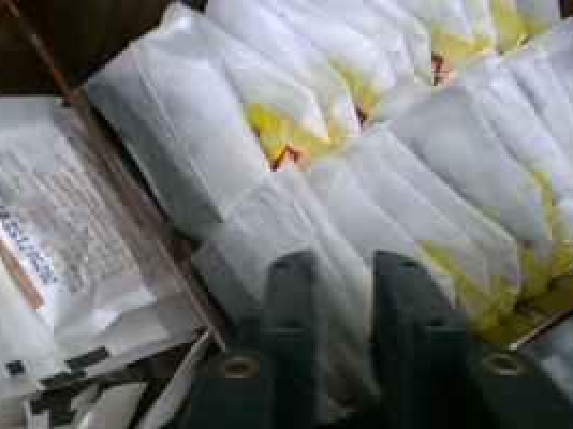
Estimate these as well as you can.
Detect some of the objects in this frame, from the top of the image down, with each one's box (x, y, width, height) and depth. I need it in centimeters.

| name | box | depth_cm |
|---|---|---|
| white tea bag packet | [204, 0, 157, 146] | 12.9 |
| white tea bag packet | [258, 0, 137, 124] | 13.0 |
| white tea bag packet | [163, 2, 170, 167] | 12.8 |
| white tea bag packet | [82, 19, 186, 221] | 12.6 |
| white tea bag packet | [388, 82, 166, 186] | 11.5 |
| white tea bag packet | [361, 124, 160, 174] | 11.7 |
| white tea bag packet | [337, 142, 165, 190] | 11.6 |
| white tea bag packet | [275, 163, 98, 169] | 11.4 |
| white tea bag packet | [193, 178, 185, 245] | 11.5 |

